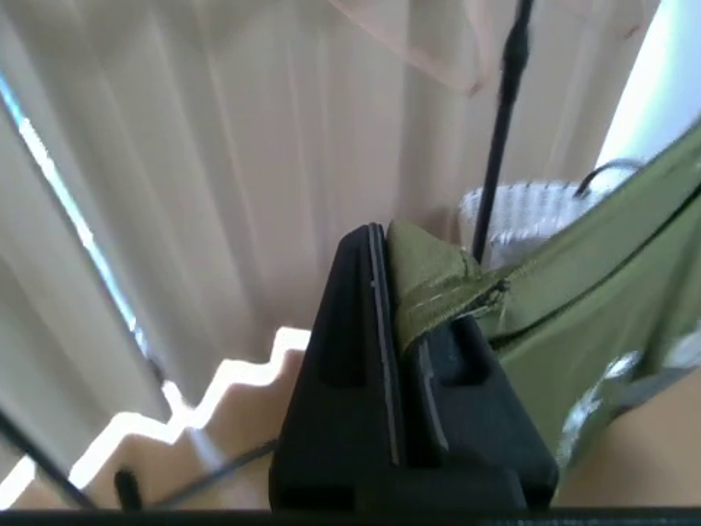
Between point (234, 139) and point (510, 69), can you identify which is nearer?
point (510, 69)

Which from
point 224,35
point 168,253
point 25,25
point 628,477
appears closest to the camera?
point 25,25

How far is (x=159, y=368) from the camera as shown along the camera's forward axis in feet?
3.25

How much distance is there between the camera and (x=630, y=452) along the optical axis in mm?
1033

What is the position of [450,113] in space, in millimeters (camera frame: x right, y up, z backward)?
(206, 312, -983)

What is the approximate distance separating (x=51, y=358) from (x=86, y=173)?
1.304 feet

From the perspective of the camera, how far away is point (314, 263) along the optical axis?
40.85 inches

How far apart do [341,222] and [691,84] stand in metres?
0.96

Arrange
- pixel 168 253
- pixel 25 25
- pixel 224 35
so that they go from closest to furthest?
pixel 25 25
pixel 224 35
pixel 168 253

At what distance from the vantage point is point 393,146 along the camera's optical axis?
0.96m

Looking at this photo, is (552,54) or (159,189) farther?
(552,54)

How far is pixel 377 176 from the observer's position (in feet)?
3.25

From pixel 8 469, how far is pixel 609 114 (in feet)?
5.66

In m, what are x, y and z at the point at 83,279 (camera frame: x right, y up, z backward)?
(-0.443, -0.027, -0.782)

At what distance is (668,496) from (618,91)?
1.01 metres

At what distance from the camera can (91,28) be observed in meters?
0.60

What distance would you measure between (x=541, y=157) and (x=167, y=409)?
1.14m

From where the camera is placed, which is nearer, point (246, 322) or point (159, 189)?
point (159, 189)

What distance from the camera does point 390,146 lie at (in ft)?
3.14

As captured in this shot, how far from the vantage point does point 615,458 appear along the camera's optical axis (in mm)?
1020

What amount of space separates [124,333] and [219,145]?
40.4 centimetres

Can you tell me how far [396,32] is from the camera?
2.664 ft

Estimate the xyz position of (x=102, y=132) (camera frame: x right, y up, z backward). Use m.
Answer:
(-0.358, 0.190, -0.680)
